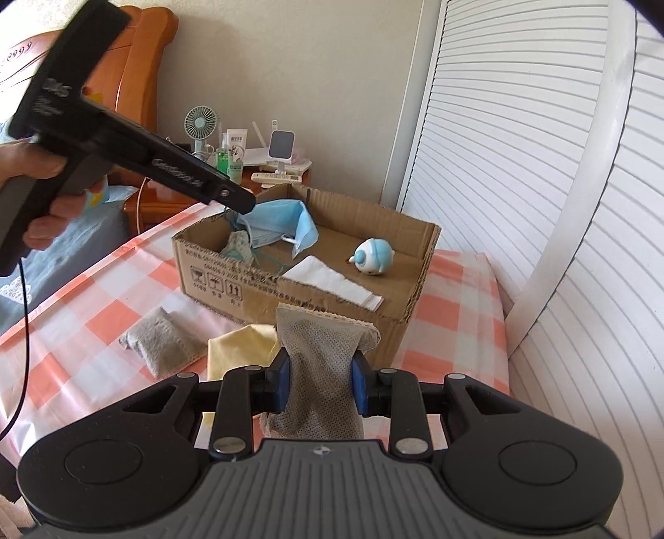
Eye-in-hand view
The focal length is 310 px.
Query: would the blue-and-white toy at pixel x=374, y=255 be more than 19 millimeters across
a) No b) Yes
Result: b
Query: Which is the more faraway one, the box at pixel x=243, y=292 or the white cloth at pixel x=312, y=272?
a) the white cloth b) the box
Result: a
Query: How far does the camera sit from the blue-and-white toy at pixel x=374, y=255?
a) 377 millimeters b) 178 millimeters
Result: a
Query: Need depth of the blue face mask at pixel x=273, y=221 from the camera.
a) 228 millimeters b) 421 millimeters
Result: b
